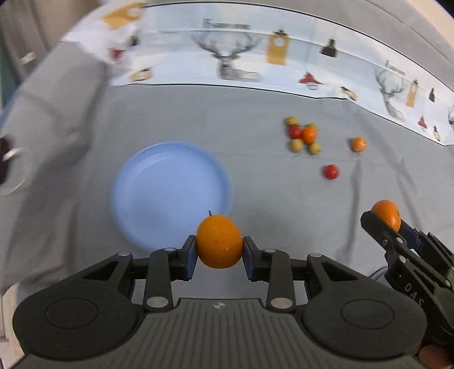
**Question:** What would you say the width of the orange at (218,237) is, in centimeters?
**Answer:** 3 centimeters

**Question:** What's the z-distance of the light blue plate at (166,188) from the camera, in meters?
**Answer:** 0.35 meters

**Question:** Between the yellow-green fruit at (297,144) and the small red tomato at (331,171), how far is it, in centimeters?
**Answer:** 9 centimeters

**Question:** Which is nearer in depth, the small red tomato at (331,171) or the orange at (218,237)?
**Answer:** The orange

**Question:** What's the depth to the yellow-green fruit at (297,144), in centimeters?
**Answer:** 41 centimeters

